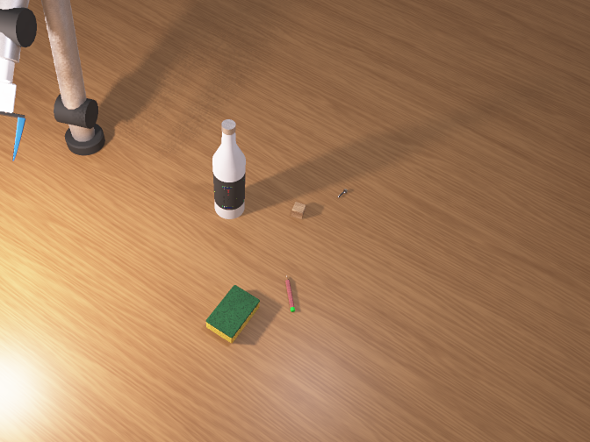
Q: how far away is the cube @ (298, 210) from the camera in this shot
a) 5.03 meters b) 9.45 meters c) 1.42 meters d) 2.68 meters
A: c
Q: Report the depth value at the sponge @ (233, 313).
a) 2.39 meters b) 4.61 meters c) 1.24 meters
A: c
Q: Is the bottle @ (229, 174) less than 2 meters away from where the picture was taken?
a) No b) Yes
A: b
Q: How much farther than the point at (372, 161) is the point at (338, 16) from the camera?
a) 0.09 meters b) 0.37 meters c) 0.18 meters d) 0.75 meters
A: b
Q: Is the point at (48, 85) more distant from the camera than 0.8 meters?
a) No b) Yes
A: b
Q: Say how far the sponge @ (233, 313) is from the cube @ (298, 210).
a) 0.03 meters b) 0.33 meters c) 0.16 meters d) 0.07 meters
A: b
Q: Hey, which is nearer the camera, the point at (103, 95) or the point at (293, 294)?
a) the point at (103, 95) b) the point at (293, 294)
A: b
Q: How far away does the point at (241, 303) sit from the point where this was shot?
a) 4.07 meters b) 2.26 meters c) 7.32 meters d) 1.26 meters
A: d
